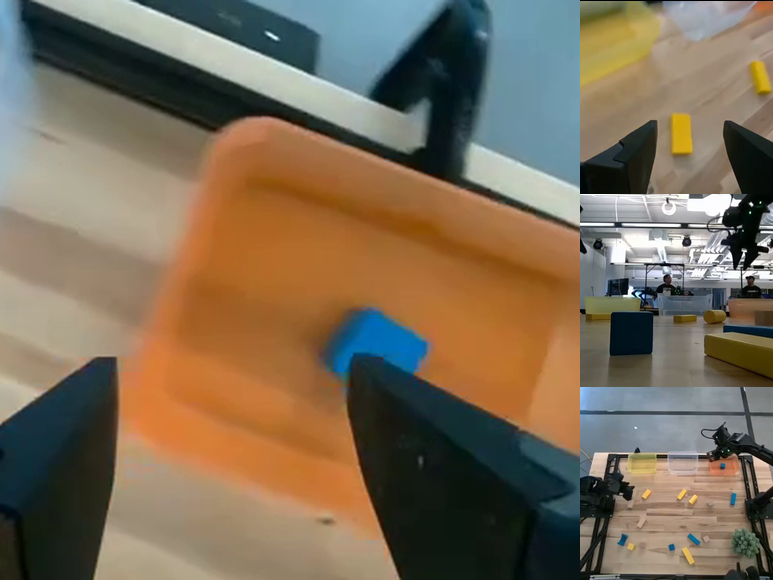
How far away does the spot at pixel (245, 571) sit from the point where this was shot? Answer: 28.6 centimeters
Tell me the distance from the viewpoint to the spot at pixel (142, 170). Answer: 28.5 centimeters
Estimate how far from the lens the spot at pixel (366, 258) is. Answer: 30.0 centimeters
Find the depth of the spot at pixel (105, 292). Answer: 28.0 centimeters
